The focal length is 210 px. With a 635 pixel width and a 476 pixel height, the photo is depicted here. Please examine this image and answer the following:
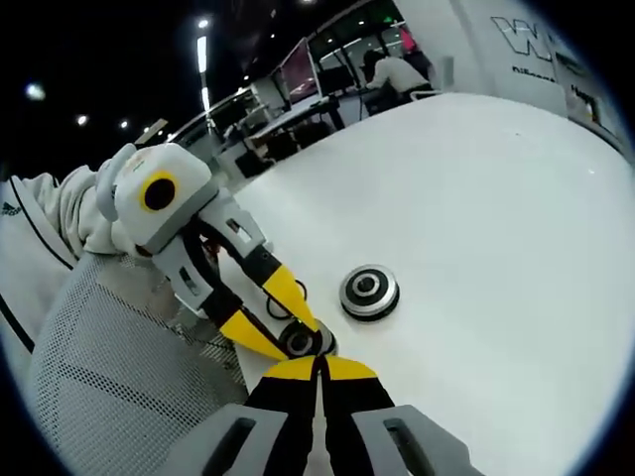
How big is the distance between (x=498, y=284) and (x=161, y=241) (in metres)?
0.255

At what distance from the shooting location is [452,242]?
0.522 ft

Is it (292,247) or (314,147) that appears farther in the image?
(314,147)

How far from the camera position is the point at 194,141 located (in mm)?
3873

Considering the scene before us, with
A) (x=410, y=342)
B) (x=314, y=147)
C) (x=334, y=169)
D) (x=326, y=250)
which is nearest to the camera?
(x=410, y=342)

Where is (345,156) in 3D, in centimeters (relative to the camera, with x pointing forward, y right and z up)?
(38.6, 5.1, 19.0)

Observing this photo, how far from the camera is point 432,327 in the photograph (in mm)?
121

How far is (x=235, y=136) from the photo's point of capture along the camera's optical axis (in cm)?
317.8

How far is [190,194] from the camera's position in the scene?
0.121m

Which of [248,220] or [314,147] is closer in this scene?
[248,220]

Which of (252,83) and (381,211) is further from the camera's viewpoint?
(252,83)

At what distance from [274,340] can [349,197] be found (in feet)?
0.674

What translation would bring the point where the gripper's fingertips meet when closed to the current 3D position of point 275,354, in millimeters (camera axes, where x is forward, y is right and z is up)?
(-6, -32, -3)

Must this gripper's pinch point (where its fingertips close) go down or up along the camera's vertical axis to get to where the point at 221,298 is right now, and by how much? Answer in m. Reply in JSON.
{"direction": "up", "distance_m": 0.031}

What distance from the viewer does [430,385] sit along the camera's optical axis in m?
0.096

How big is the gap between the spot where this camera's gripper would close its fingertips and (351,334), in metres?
0.026

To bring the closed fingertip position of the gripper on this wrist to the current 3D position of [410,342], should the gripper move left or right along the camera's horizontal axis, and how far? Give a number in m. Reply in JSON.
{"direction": "right", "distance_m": 0.056}

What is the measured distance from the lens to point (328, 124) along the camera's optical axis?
2183 mm

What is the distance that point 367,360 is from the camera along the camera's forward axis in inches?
4.92

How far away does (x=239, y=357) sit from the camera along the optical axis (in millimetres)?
164

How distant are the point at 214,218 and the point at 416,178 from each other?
24.0cm

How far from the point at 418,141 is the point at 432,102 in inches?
18.37

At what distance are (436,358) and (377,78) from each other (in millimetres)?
2159

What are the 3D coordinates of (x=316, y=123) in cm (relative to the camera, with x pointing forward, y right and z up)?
(231.3, -5.3, 163.0)

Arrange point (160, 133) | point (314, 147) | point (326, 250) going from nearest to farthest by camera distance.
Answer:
point (326, 250) → point (314, 147) → point (160, 133)

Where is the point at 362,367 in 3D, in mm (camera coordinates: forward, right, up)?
(85, 20, -54)

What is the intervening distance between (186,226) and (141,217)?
0.045 metres
